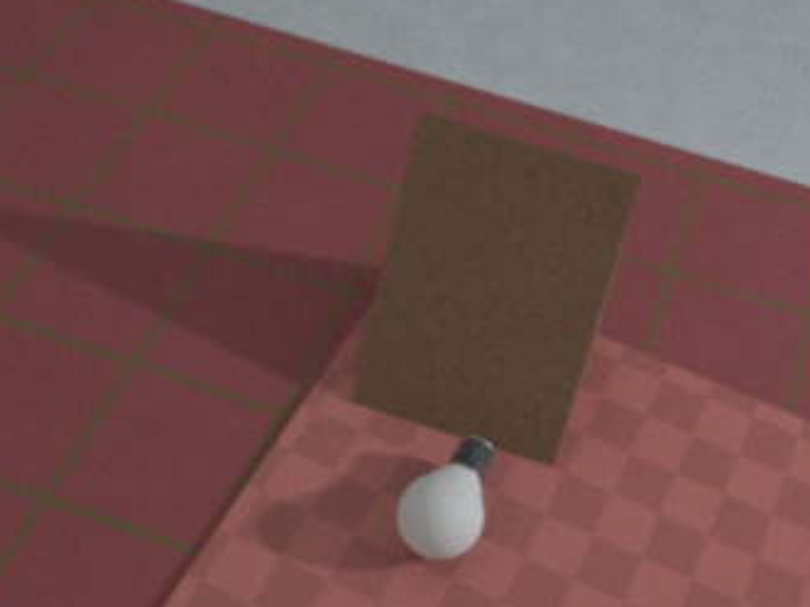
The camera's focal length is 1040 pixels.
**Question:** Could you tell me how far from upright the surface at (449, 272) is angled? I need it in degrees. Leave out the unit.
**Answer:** 39

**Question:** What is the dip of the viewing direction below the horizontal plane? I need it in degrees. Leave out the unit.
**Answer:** 53

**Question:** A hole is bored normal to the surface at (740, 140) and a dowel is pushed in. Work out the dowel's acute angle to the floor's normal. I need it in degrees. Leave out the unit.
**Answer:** 0

